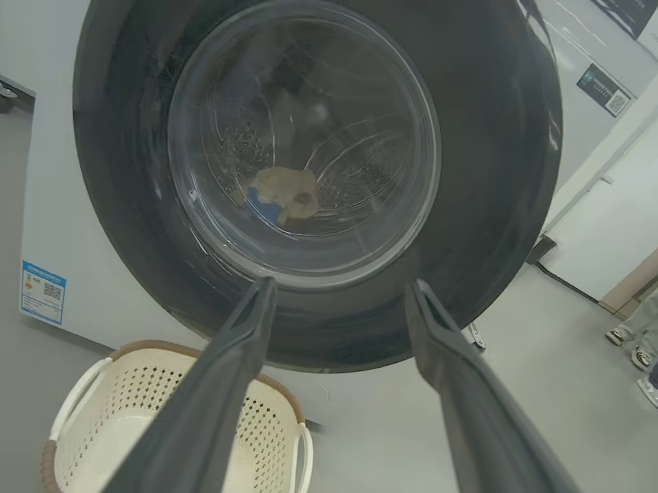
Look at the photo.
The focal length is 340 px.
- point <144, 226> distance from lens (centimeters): 39.3
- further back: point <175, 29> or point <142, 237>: point <142, 237>
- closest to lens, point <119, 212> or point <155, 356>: point <119, 212>
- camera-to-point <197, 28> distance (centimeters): 31.6
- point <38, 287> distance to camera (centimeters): 45.3
